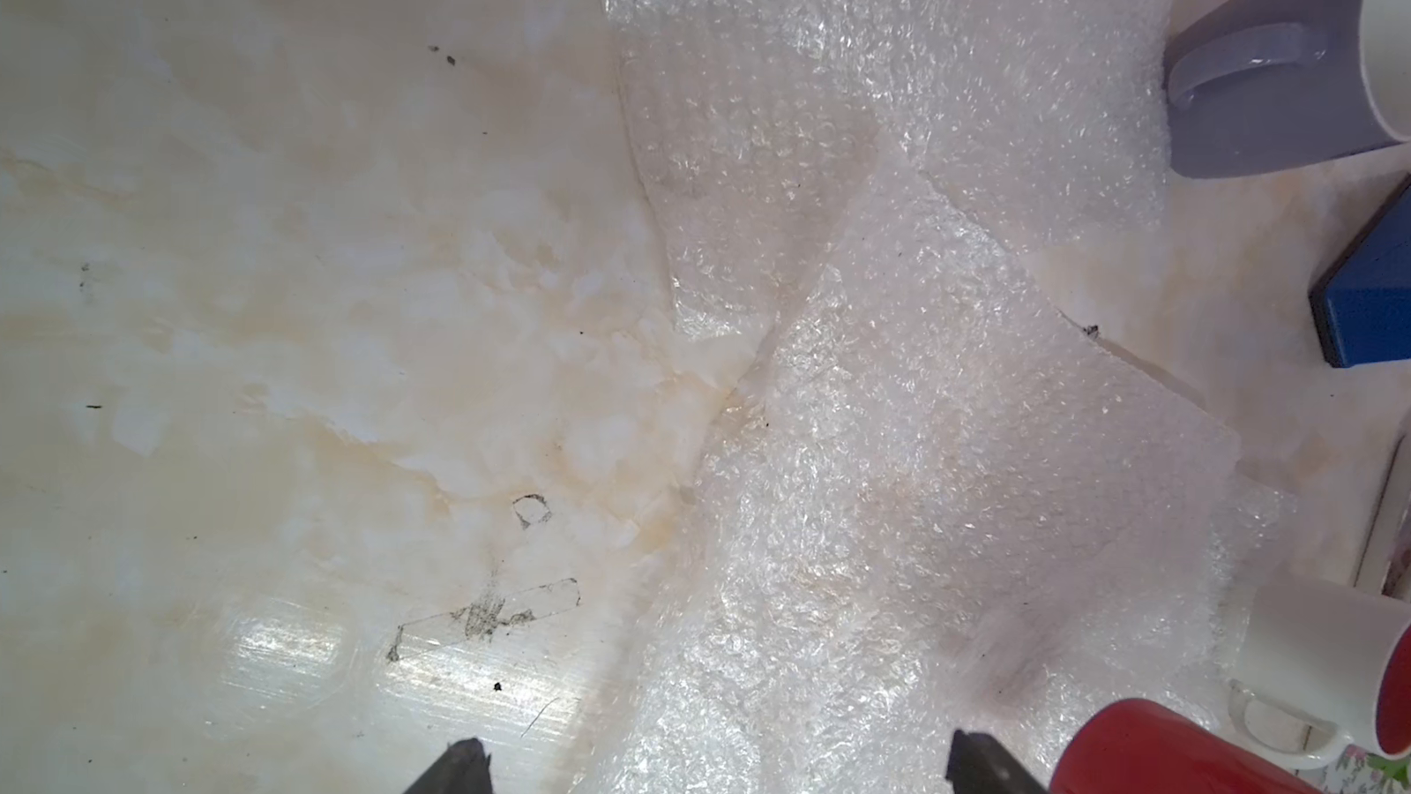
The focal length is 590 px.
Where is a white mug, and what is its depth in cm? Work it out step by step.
Location: (1345, 655)
Edges: (1315, 768), (1359, 591)
Size in the image = sqrt((1359 - 1315)^2 + (768 - 591)^2) = 182 px
Real size: about 11.0 cm
Distance = focal length * real size / size in the image = 590 * 11.0 / 182 = 35.7 cm
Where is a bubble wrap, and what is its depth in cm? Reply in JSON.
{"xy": [981, 44], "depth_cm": 26.7}
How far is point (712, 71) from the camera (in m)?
0.226
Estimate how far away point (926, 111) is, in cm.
26.2
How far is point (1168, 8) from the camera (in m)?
0.306
